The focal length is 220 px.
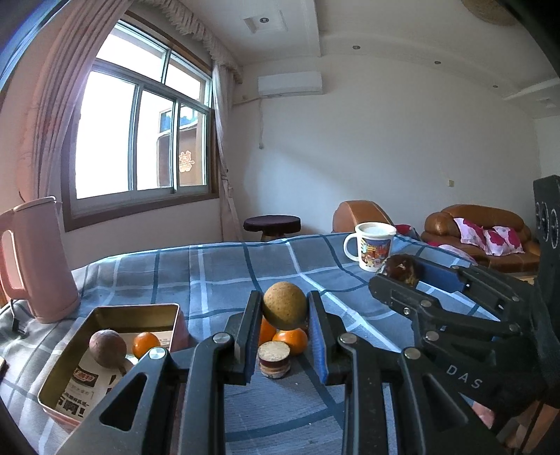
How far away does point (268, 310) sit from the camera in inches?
4.13

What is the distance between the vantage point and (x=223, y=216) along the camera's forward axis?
2.502 metres

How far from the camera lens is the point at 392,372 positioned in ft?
0.200

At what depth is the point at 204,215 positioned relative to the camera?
214.2 cm

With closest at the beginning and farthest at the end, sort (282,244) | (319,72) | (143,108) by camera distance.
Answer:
1. (282,244)
2. (143,108)
3. (319,72)

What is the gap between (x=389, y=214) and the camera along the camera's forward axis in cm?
240.5

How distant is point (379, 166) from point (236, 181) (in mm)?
1815

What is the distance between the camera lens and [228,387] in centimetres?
17.5

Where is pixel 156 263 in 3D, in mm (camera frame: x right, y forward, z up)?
(-272, 411, -48)

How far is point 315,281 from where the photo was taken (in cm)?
41.3

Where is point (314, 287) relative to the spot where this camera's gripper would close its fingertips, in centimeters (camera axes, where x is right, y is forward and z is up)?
(6.0, 25.9, -5.2)

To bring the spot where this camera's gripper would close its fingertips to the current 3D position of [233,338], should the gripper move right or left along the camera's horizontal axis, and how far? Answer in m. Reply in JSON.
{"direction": "left", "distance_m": 0.019}

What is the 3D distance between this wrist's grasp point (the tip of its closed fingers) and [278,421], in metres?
0.123

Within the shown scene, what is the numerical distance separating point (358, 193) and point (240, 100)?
194.9 centimetres

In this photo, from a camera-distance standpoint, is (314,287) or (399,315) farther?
(314,287)

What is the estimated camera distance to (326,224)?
8.539 feet

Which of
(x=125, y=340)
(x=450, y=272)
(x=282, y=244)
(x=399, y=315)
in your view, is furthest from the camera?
(x=282, y=244)

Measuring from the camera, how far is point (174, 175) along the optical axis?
1.699 m

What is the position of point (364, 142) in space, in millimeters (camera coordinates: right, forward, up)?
(985, 2240, 1175)

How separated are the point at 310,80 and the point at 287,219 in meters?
1.716

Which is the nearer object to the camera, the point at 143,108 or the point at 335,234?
the point at 335,234

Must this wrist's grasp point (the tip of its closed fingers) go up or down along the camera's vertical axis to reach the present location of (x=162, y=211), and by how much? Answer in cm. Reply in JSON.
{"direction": "up", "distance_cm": 26.6}

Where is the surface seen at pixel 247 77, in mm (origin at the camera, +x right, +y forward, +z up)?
(-457, 2258, 2215)

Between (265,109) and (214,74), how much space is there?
82.3 cm

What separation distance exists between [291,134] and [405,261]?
2613 millimetres

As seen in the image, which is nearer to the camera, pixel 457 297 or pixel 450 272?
pixel 450 272

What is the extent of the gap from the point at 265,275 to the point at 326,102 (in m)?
2.550
